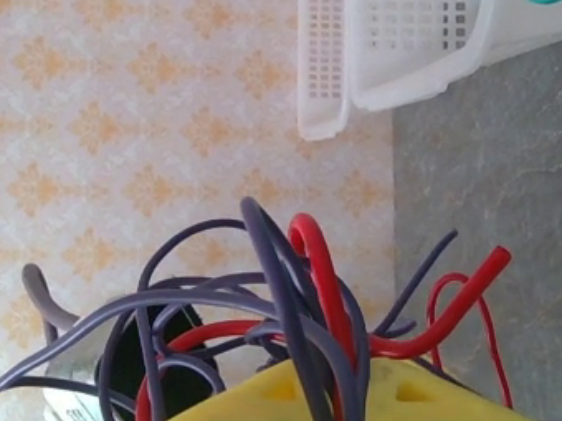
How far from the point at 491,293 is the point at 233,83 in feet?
1.371

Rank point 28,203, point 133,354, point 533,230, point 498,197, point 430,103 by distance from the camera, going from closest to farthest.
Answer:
point 133,354 < point 533,230 < point 498,197 < point 430,103 < point 28,203

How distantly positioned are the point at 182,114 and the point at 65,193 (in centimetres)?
15.6

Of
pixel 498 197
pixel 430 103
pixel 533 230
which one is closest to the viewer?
pixel 533 230

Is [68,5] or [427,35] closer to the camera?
[427,35]

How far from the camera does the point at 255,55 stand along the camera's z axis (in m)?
0.780

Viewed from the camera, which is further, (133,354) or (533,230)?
(533,230)

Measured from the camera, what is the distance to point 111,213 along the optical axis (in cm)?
75.8

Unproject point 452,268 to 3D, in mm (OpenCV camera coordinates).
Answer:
(153, 52, 573)

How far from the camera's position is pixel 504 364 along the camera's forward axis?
476 mm

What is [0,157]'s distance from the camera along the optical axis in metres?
0.745

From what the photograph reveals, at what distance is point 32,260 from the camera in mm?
748

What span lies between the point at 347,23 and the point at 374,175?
31.0 cm

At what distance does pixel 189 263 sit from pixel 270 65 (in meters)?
0.254

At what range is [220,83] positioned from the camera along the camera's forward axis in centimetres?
77.5

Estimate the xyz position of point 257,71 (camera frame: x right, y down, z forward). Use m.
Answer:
(-0.028, -0.169, 0.780)

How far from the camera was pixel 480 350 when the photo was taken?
0.519 meters

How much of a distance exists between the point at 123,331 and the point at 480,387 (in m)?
0.396

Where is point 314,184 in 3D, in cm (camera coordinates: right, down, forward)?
(4.2, -3.3, 78.6)

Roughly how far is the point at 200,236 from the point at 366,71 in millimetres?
343

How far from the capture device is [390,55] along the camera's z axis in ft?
1.632

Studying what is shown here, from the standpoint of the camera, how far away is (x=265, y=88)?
30.73 inches

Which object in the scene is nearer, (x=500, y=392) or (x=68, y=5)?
(x=500, y=392)
